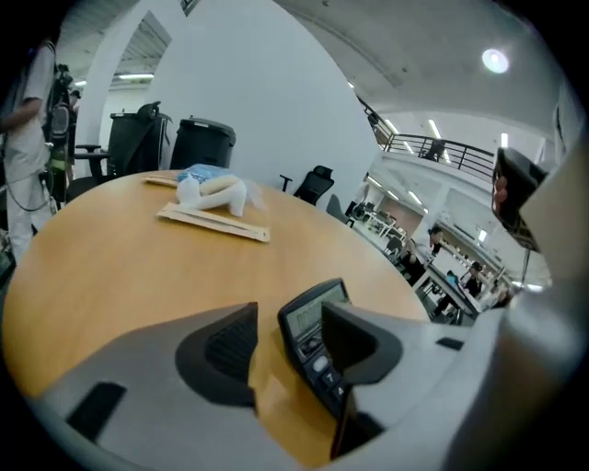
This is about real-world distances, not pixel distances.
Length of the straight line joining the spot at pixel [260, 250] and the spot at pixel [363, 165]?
approx 9.4 feet
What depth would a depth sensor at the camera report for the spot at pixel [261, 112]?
It's about 4.8 feet away.
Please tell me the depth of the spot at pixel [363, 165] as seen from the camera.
Around 7.7 feet.
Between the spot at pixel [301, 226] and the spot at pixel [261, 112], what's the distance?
I'd say 6.4 feet.
